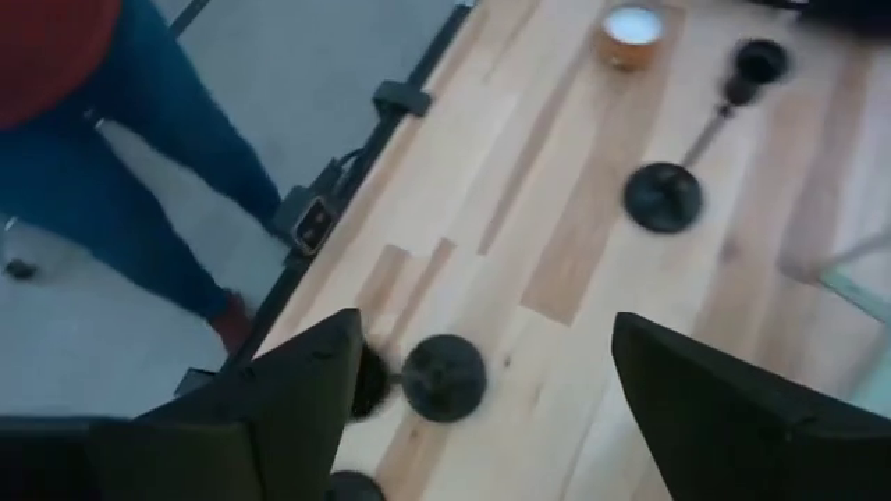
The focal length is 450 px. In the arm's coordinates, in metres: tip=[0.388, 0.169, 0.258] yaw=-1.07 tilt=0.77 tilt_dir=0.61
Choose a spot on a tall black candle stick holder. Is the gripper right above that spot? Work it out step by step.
Tall black candle stick holder: at (663, 189)
Going straight down, the gripper lands at: (493, 410)
Gap right in the image ≈ 0.154 m
Gap up in the image ≈ 0.181 m
Image right, in the arm's axes = (cos(yaw), sin(yaw)) = (cos(-1.07), sin(-1.07)) = (0.480, -0.877)
Image up, in the arm's axes = (-sin(yaw), cos(yaw)) = (0.877, 0.480)
Move = gap right · image right + gap up · image up = 0.154 · (0.480, -0.877) + 0.181 · (0.877, 0.480) = (0.233, -0.048) m
Goal = tip + move = (0.388, 0.169) + (0.233, -0.048) = (0.621, 0.121) m
Distance to move = √(0.233² + (-0.048)²) = 0.238 m
Lined up (within 0.02 m)? 0.238 ≥ 0.02, so no
